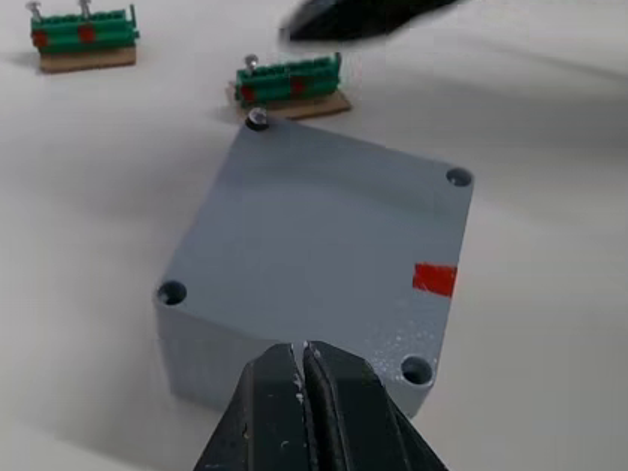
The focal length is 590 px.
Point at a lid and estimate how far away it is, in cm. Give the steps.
Location: (340, 248)
Edge pixels: (205, 200), (452, 289)
Apparent span = √((452 − 205)² + (289 − 200)²) = 263 px
Physical span ≈ 6.8 cm
Depth = focal length × physical span / apparent span = 590 × 6.8 / 263 = 15.3 cm
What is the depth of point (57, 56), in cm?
26.5
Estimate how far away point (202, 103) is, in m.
0.26
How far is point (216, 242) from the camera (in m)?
0.15
